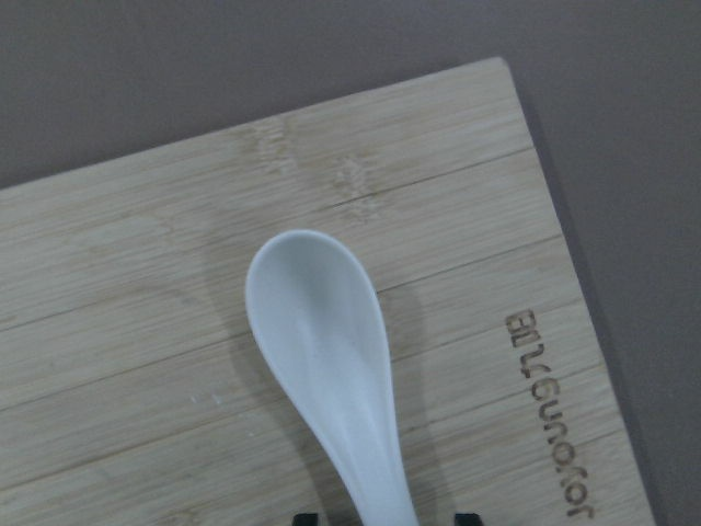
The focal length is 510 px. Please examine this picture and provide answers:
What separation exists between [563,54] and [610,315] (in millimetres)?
98

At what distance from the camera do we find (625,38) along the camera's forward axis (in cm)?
19.3

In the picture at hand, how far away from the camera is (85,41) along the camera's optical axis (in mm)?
171

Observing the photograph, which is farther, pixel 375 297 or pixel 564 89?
pixel 564 89

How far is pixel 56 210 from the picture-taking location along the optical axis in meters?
0.156

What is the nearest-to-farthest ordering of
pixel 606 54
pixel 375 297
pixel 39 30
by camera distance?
pixel 375 297, pixel 39 30, pixel 606 54

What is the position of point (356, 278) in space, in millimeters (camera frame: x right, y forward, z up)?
(2, 149, -4)

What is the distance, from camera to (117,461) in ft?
0.501

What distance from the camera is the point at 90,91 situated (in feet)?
0.559

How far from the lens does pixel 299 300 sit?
0.490 feet

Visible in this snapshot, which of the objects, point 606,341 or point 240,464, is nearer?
point 240,464

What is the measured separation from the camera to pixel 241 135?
6.43 inches

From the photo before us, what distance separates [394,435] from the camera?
14.7 cm

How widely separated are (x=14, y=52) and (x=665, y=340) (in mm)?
248

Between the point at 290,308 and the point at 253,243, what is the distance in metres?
0.027

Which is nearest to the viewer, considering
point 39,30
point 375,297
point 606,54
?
point 375,297

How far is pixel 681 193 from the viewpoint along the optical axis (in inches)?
7.50

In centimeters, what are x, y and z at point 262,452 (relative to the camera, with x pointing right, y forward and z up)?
(-2.7, 15.7, -5.7)

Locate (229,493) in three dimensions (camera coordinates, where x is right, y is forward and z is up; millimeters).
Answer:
(-37, 155, -69)

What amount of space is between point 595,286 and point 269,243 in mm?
120

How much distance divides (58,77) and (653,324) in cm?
22.5

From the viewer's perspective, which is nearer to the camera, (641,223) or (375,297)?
(375,297)

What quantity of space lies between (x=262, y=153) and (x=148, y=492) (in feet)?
0.360
